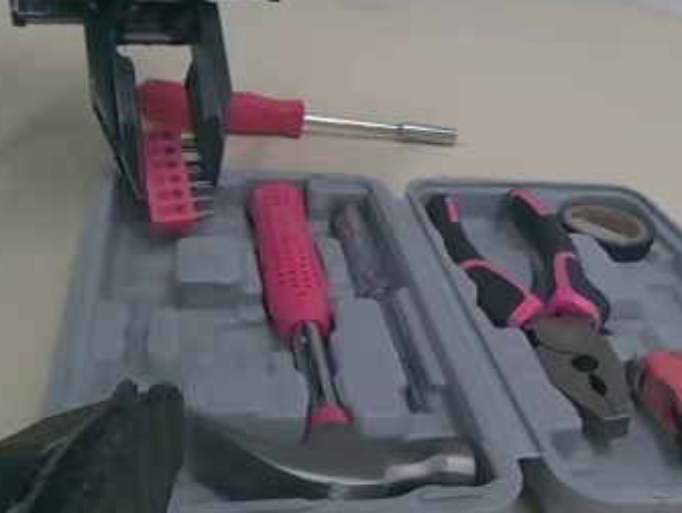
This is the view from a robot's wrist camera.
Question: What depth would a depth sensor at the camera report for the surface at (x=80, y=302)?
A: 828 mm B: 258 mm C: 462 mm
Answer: B

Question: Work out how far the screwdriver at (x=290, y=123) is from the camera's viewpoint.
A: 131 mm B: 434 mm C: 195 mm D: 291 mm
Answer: B

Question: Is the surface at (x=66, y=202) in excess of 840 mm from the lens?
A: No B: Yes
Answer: A

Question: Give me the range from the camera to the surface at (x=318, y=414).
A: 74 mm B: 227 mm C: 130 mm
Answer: B

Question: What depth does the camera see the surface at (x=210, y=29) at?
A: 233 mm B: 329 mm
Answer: B

